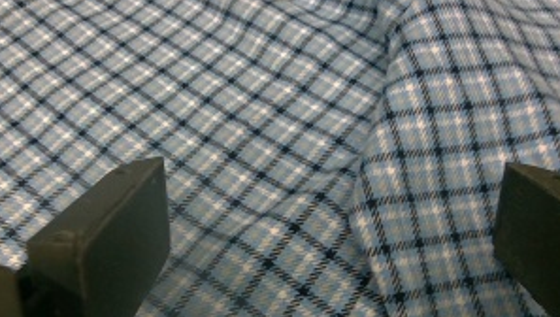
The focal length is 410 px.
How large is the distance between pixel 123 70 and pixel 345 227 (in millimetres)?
91

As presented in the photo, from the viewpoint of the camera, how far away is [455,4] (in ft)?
0.391

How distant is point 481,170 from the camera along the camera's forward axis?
10.4 centimetres

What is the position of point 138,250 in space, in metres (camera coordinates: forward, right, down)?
(0.075, -0.026, 0.017)

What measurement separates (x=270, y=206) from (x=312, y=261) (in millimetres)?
20

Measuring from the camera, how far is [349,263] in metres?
0.101

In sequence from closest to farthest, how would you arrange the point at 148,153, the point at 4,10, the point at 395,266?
the point at 395,266 → the point at 148,153 → the point at 4,10

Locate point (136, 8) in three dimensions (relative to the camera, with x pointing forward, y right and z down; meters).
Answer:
(0.156, -0.054, -0.057)

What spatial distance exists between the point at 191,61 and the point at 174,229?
0.060 metres

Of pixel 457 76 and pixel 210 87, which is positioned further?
pixel 210 87

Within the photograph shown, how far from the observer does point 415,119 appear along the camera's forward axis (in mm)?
104

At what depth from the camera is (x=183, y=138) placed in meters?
0.125

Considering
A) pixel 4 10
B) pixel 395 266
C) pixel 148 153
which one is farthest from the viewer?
pixel 4 10

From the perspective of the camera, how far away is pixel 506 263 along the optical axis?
8.1cm

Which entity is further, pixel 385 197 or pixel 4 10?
pixel 4 10

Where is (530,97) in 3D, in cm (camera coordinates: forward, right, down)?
(10.8, 6.8, -1.7)

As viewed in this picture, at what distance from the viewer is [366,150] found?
0.103 meters

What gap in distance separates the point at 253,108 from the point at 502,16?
0.274 feet

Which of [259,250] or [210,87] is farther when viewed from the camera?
[210,87]

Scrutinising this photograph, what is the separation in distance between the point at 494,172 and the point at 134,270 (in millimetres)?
89

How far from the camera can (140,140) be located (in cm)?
12.5

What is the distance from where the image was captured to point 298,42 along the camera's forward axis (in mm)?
139

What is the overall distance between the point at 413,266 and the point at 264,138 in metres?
0.056
